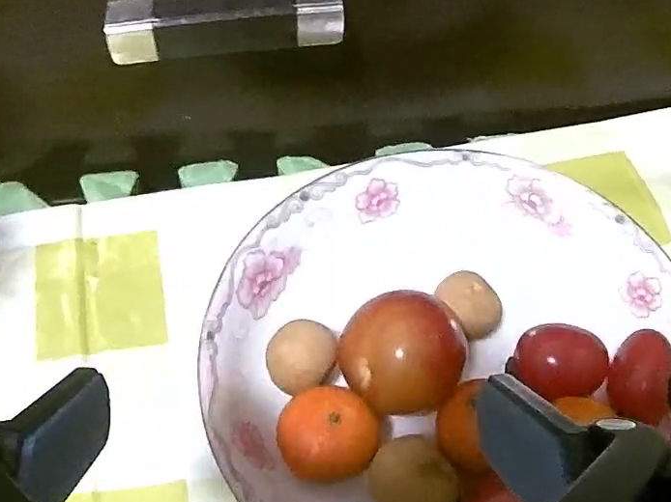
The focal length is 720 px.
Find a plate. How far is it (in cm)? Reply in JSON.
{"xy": [398, 222], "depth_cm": 29.0}
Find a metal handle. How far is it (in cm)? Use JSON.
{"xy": [276, 13], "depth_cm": 25.9}
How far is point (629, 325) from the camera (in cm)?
25.6
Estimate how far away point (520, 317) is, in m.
0.271
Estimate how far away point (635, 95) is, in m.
0.333
